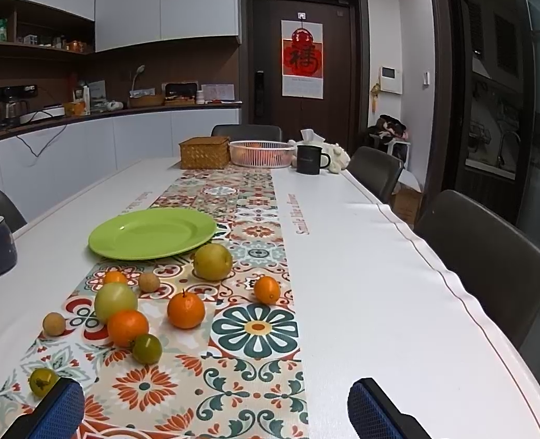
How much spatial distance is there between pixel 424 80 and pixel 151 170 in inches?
73.86

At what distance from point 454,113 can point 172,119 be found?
184.8 cm

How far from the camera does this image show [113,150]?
2039 millimetres

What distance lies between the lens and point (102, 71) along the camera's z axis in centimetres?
213.2

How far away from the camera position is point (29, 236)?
1.751 ft

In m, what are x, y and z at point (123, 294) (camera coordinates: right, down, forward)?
(-0.151, 0.075, 0.301)

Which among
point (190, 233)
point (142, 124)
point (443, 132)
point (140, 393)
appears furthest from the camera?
point (142, 124)

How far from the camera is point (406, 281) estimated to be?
446 millimetres

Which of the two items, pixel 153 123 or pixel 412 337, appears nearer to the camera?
pixel 412 337

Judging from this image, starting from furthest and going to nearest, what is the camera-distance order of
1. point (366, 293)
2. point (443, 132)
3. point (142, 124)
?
1. point (142, 124)
2. point (443, 132)
3. point (366, 293)

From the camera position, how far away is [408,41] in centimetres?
203.2

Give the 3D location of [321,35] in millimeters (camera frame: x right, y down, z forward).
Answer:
(471, -1529, 2308)

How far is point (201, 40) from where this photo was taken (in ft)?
6.419

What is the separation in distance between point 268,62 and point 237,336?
2.494m

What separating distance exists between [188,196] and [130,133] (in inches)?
63.20

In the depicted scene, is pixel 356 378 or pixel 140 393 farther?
pixel 356 378

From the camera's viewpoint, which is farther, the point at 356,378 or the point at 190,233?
the point at 190,233

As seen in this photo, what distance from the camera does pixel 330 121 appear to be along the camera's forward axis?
2.559 m

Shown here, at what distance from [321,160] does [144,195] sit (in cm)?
61.6

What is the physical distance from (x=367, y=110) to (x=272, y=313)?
2.358 metres

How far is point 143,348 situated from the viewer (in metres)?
0.250

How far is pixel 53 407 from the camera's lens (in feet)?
0.219

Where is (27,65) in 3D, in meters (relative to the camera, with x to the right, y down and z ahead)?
(-1.460, -1.113, 1.463)
